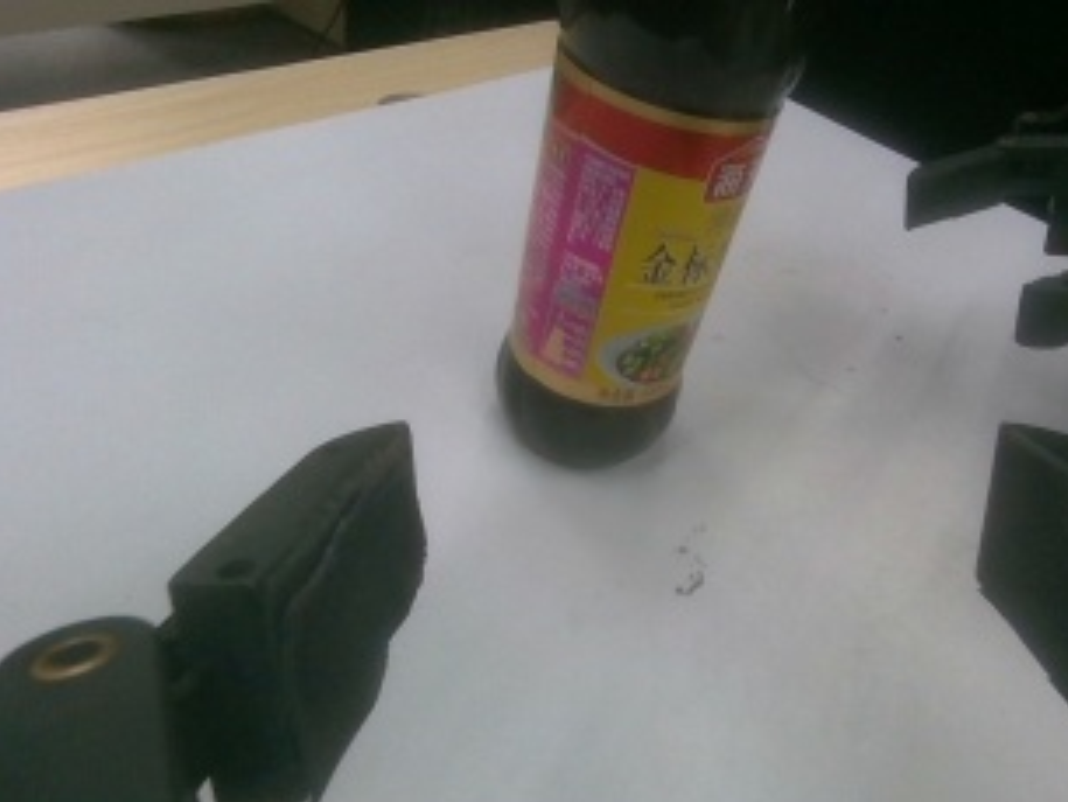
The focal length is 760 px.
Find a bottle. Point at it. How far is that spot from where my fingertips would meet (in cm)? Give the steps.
Where the fingertips would meet: at (691, 471), depth ≈ 11.4 cm
Bottle: at (674, 68), depth ≈ 17.1 cm
Forward = object depth − fingertip depth = 17.1 − 11.4 = 5.7 cm
Right of the fingertips ≈ 0.1 cm
Down from the fingertips ≈ -8.7 cm
Straight-line distance = √(forward² + right² + down²) = √(5.7² + 0.1² + (-8.7)²) = 10.4 cm
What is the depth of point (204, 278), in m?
0.29
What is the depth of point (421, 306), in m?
0.31
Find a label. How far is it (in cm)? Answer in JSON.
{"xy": [646, 183], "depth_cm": 19.0}
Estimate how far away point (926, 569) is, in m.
0.28
